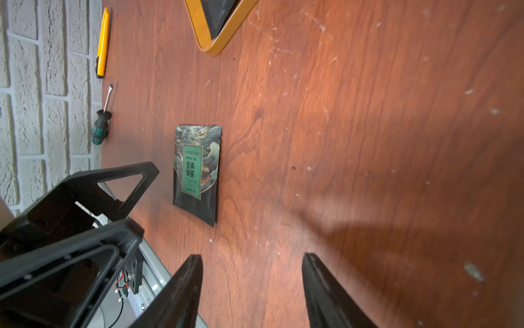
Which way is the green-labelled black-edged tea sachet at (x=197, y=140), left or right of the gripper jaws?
left
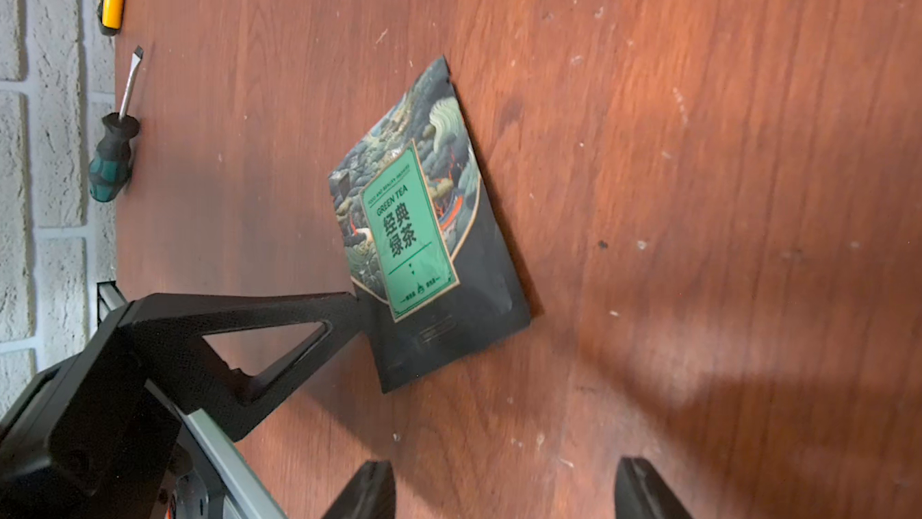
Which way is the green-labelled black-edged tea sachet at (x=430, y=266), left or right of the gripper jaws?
left
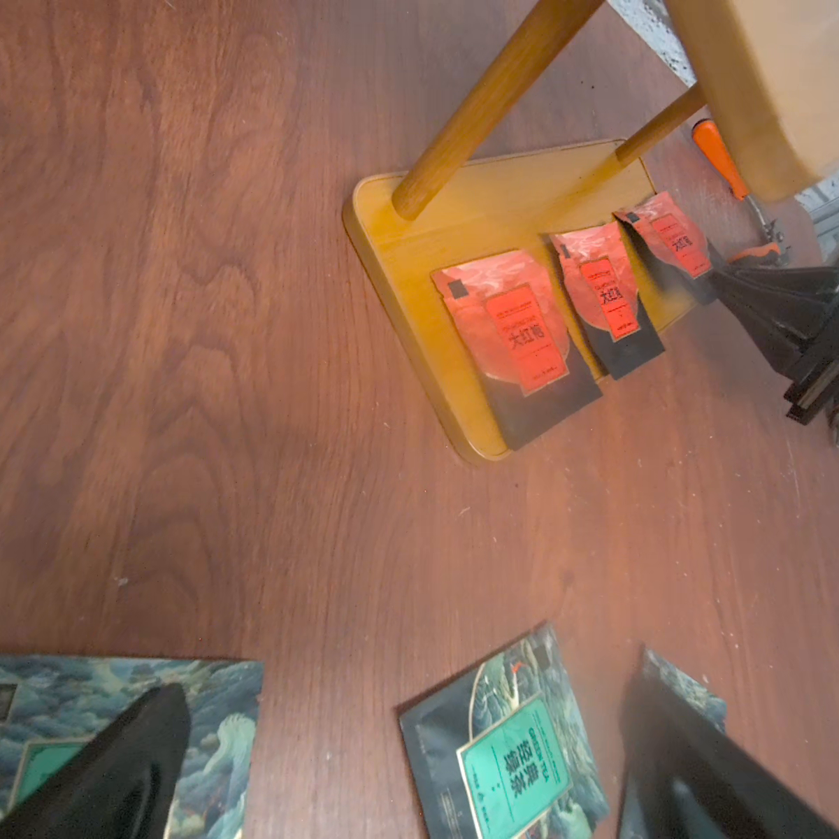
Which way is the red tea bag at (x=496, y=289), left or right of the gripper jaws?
right
